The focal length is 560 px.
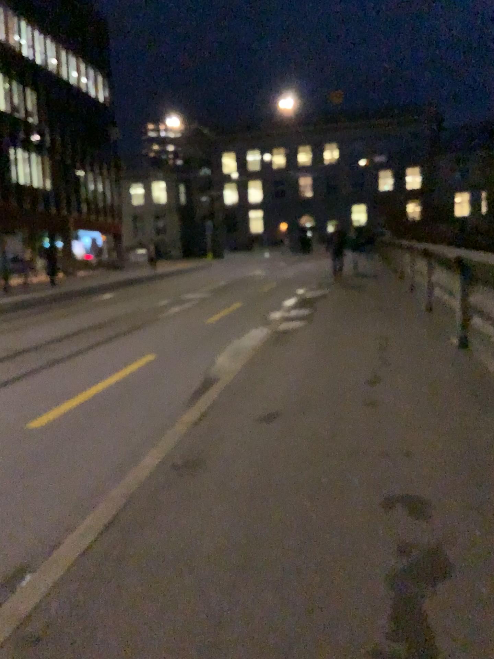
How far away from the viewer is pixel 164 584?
2.37m

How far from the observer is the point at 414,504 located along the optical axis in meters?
2.88

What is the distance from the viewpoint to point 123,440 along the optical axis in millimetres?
4402

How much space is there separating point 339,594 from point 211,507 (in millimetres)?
1004

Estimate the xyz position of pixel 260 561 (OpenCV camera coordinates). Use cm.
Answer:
(6, 107, 249)

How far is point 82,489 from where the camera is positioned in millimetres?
3572

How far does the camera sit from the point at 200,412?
4879 mm

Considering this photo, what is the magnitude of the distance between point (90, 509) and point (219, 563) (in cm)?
113

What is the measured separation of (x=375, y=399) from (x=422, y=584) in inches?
102

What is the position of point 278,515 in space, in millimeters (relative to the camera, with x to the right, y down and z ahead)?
(167, 1004, 2900)

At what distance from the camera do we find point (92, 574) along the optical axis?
2504mm

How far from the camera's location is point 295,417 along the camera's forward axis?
4484 millimetres

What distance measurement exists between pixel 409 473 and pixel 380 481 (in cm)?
19

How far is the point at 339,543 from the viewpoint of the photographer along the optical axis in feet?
8.47

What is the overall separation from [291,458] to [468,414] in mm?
1444

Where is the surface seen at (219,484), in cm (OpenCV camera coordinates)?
(-16, 97, 333)

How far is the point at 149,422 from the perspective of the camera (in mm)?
4770
